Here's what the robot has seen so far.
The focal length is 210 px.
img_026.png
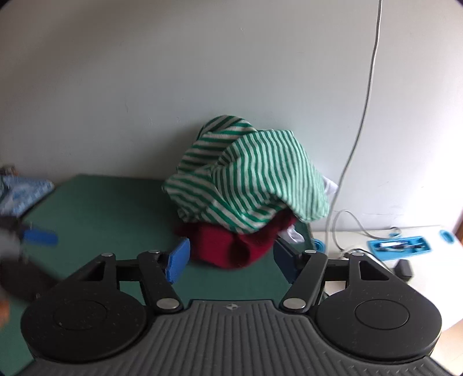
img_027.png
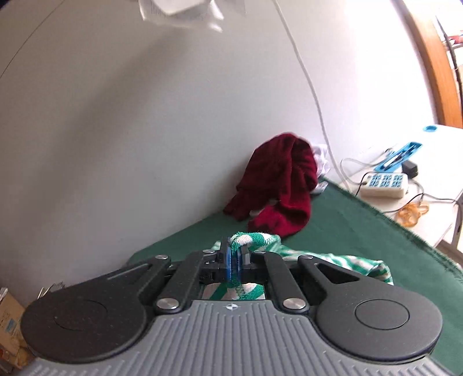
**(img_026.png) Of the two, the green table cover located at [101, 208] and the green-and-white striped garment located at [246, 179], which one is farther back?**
the green table cover

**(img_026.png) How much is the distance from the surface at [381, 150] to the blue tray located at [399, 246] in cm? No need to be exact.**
around 32 centimetres

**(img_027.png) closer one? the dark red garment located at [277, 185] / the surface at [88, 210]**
the dark red garment located at [277, 185]

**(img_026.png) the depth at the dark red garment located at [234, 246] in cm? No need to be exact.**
around 41 centimetres

